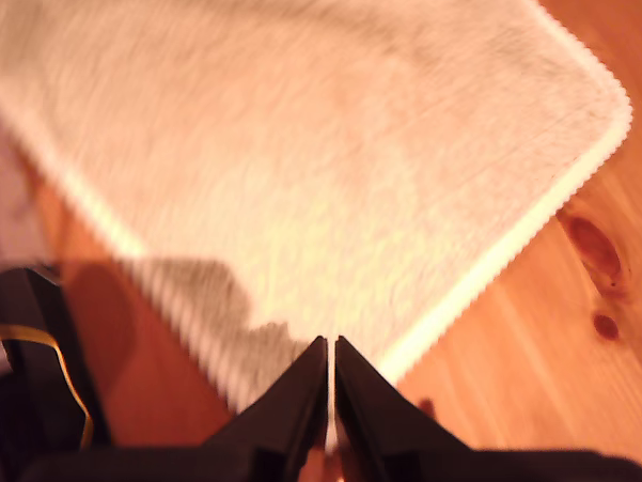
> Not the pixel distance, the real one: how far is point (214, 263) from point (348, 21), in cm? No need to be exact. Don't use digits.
Fifteen centimetres.
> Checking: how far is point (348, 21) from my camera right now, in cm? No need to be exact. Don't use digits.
Twenty-six centimetres.
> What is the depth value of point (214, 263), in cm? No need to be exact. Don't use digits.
Twenty-one centimetres.
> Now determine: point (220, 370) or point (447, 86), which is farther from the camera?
Point (447, 86).
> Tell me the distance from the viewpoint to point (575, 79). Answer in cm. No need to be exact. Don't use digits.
Twenty-eight centimetres.
